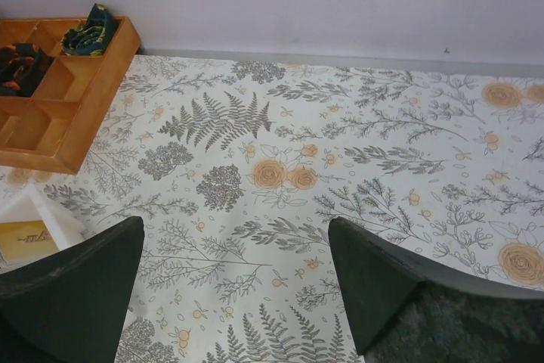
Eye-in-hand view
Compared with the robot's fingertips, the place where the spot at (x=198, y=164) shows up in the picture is higher.
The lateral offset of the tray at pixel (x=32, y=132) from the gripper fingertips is 30 centimeters left.
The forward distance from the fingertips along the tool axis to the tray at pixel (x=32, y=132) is 28 centimeters.
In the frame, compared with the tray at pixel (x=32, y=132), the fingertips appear lower.
